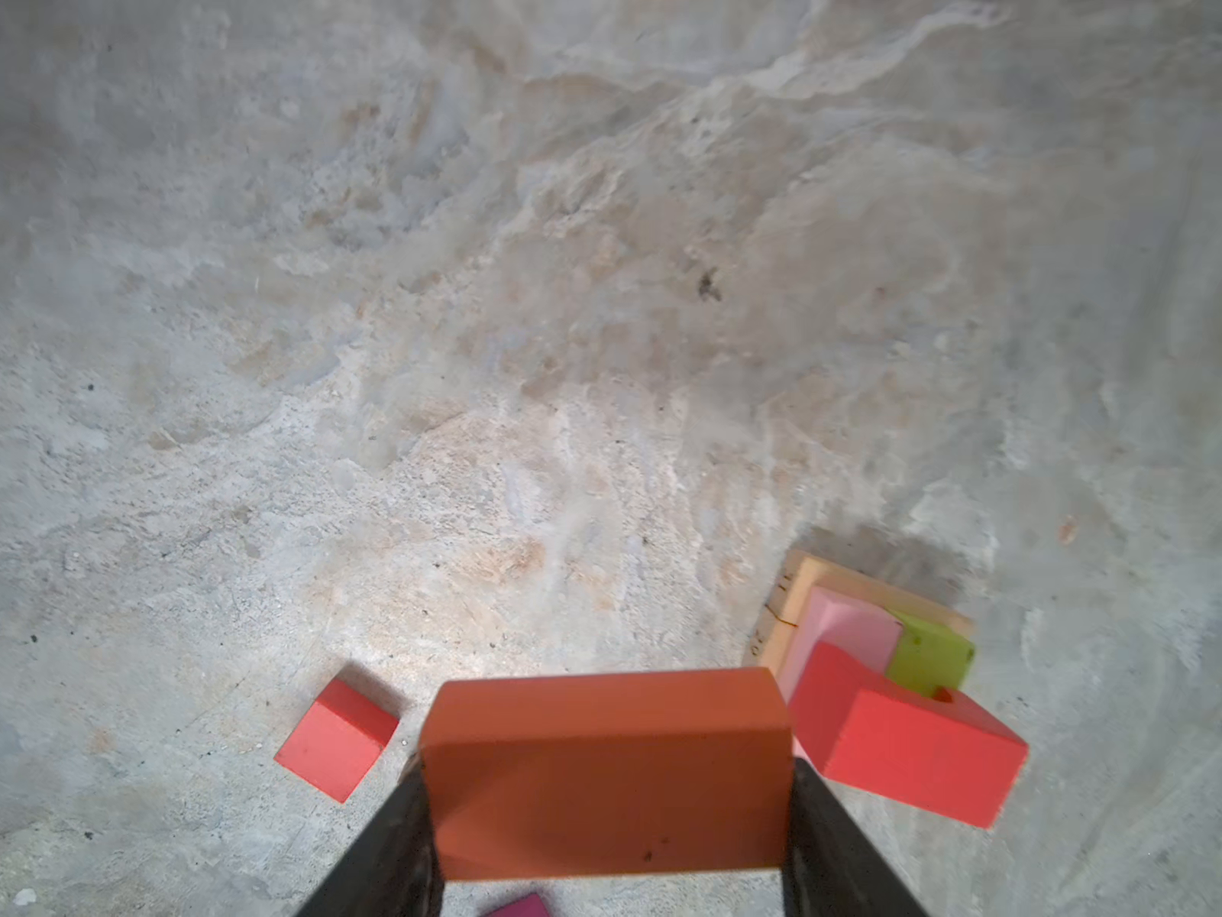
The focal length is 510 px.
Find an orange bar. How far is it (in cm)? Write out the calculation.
Pixel: (586, 775)
Edges: (426, 783), (792, 765)
Size in the image = sqrt((792 - 426)**2 + (783 - 765)**2) = 366 px
Real size ~ 5.9 cm
Distance = focal length * real size / size in the image = 510 * 5.9 / 366 = 8.2 cm
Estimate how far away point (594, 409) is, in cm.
19.0
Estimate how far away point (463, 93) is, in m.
0.170
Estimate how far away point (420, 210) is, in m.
0.175
